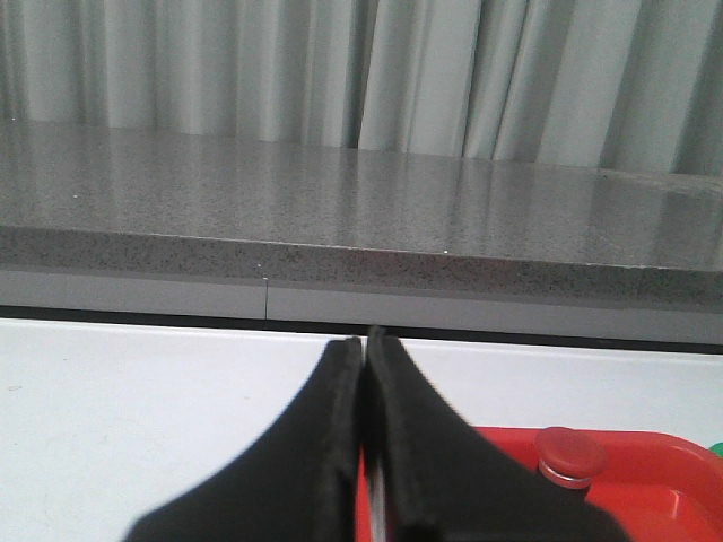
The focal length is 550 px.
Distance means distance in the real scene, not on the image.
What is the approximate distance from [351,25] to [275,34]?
0.154 meters

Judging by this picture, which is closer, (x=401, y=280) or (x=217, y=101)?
(x=401, y=280)

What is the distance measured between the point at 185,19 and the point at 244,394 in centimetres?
86.5

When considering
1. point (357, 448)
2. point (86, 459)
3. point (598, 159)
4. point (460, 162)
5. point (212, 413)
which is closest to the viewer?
point (357, 448)

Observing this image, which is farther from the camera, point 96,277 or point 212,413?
point 96,277

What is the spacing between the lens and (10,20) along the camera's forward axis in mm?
1049

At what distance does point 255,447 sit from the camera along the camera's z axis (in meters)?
0.076

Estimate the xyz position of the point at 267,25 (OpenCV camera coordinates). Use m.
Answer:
(-0.187, -0.432, 1.090)

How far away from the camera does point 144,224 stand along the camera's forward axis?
0.562 metres

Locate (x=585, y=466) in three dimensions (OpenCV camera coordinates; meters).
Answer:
(0.119, 0.117, 0.297)

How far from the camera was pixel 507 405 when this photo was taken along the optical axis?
0.486 meters

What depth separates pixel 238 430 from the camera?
1.392 ft

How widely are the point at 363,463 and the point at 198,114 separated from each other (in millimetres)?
1131

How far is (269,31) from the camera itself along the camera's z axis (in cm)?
109.3

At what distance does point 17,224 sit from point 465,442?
573mm

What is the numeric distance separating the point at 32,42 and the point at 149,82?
0.698 feet

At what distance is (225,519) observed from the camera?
60mm

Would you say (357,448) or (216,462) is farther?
(216,462)

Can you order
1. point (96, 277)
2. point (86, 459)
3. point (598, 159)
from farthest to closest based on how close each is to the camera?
point (598, 159)
point (96, 277)
point (86, 459)

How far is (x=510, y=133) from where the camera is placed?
1.194 m

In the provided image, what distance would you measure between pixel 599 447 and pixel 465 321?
0.918 ft

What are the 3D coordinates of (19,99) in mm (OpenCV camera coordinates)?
(-680, -290, 1108)

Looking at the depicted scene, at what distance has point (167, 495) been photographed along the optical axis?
0.360 m
